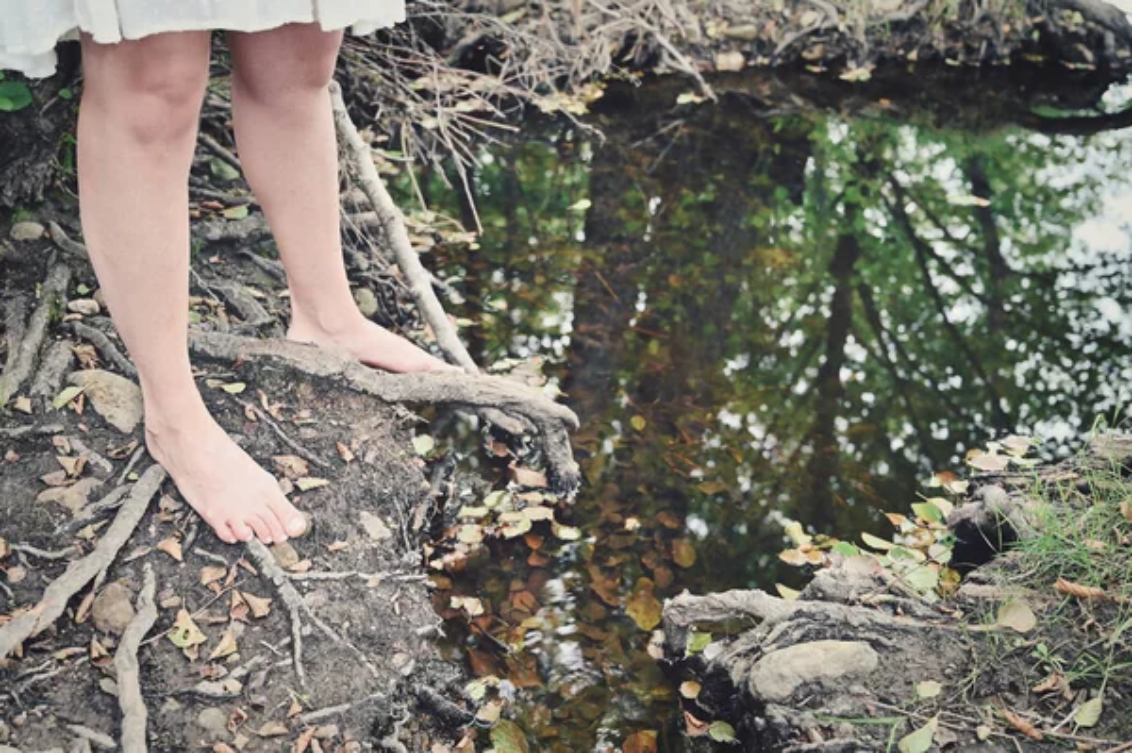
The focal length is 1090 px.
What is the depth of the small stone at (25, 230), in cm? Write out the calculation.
Edges: (9, 233), (46, 231)
Actual size ≈ 10.5 cm
Size in the image = sqrt((46 - 9)^2 + (233 - 231)^2) = 37 px
Depth = focal length * actual size / size in the image = 1090 * 10.5 / 37 = 309.3 cm
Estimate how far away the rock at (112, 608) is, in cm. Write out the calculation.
Edges: (116, 581), (116, 636)
Actual size ≈ 11.2 cm
Size in the image = 636 - 581 = 55 px
Depth = focal length * actual size / size in the image = 1090 * 11.2 / 55 = 222.0 cm
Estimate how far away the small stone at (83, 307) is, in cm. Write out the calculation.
Edges: (66, 306), (101, 308)
Actual size ≈ 9.3 cm
Size in the image = sqrt((101 - 66)^2 + (308 - 306)^2) = 35 px
Depth = focal length * actual size / size in the image = 1090 * 9.3 / 35 = 289.6 cm
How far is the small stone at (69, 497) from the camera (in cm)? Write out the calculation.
Edges: (36, 502), (103, 484)
Actual size ≈ 15.2 cm
Size in the image = sqrt((103 - 36)^2 + (502 - 484)^2) = 69 px
Depth = focal length * actual size / size in the image = 1090 * 15.2 / 69 = 240.1 cm
